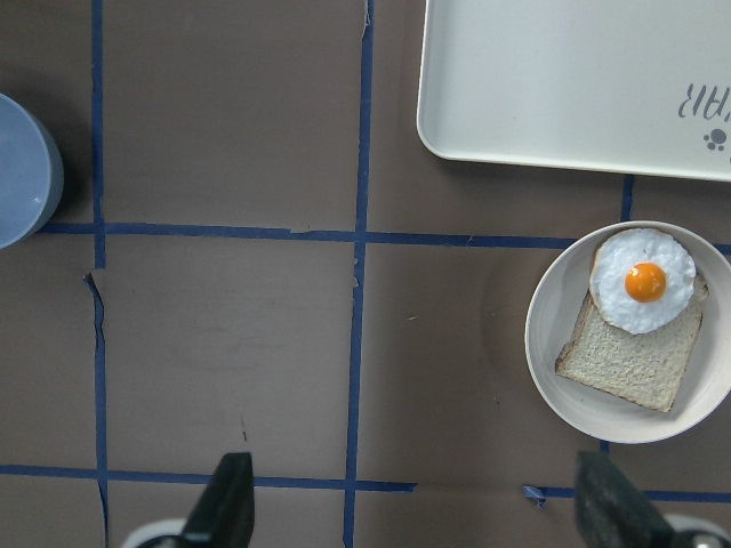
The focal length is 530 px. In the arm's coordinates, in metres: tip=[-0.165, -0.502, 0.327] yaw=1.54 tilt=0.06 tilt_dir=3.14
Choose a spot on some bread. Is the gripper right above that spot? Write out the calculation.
Bread: at (637, 368)
Spot straight below the gripper: (385, 317)
Offset right in the picture ≈ 0.225 m
Offset up in the picture ≈ -0.047 m
Picture right, in the arm's axes = (cos(yaw), sin(yaw)) = (cos(1.54), sin(1.54)) = (0.031, 1.000)
Picture up, in the arm's axes = (-sin(yaw), cos(yaw)) = (-1.000, 0.031)
Move = offset right × picture right + offset up × picture up = 0.225 × (0.031, 1.000) + (-0.047) × (-1.000, 0.031) = (0.054, 0.224) m
Goal = tip + move = (-0.165, -0.502) + (0.054, 0.224) = (-0.111, -0.278) m
Distance to move = √(0.054² + 0.224²) = 0.230 m
Lined up (within 0.02 m)? 0.230 ≥ 0.02, so no
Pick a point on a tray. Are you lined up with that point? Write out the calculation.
Tray: at (579, 85)
Spot straight below the gripper: (385, 317)
Offset right in the picture ≈ 0.175 m
Offset up in the picture ≈ 0.205 m
Picture right, in the arm's axes = (cos(yaw), sin(yaw)) = (cos(1.54), sin(1.54)) = (0.031, 1.000)
Picture up, in the arm's axes = (-sin(yaw), cos(yaw)) = (-1.000, 0.031)
Move = offset right × picture right + offset up × picture up = 0.175 × (0.031, 1.000) + 0.205 × (-1.000, 0.031) = (-0.200, 0.181) m
Goal = tip + move = (-0.165, -0.502) + (-0.200, 0.181) = (-0.365, -0.321) m
Distance to move = √((-0.200)² + 0.181²) = 0.270 m
Lined up (within 0.02 m)? 0.270 ≥ 0.02, so no
